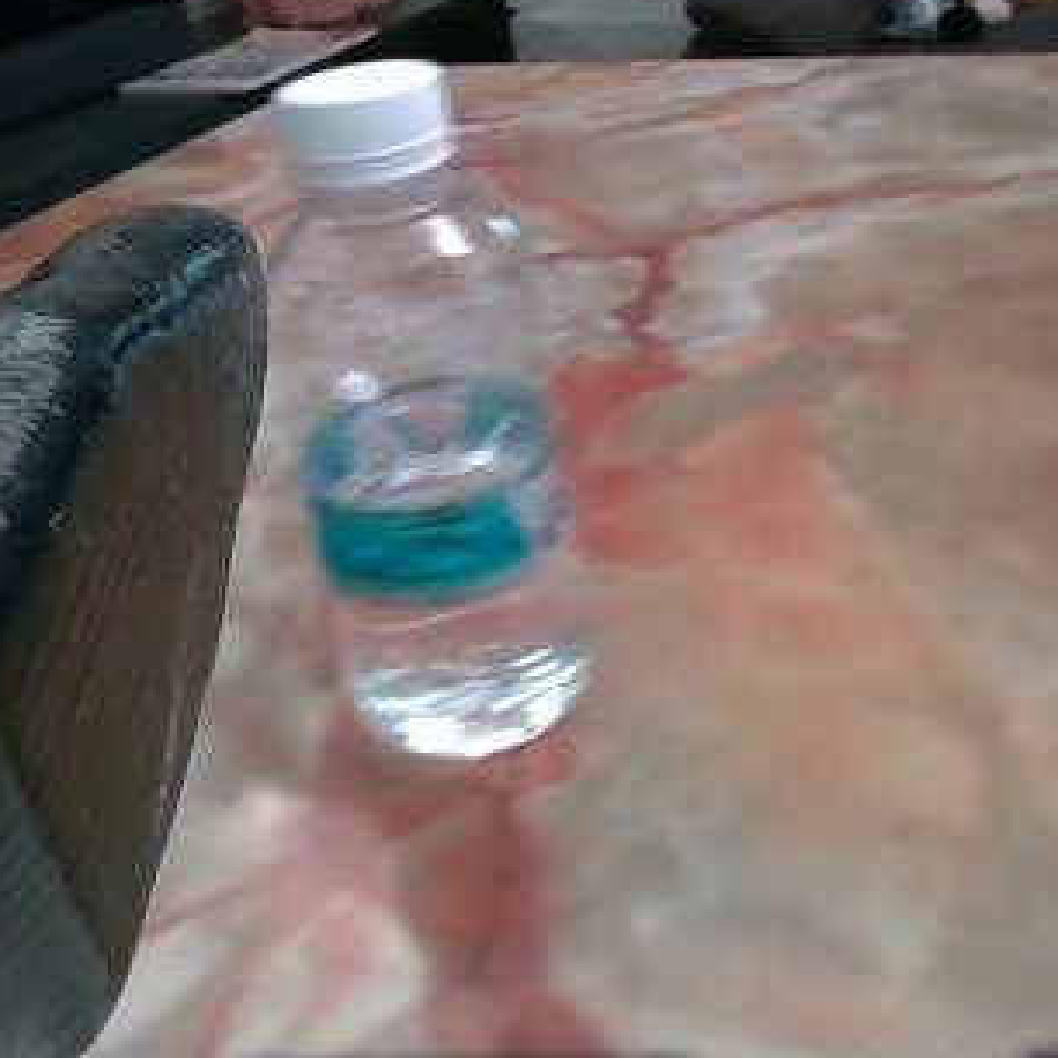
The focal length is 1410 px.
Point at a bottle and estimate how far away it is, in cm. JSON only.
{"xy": [404, 293], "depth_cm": 25.0}
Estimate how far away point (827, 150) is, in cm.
62.3
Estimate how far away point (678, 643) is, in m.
0.312
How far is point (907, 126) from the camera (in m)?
0.642
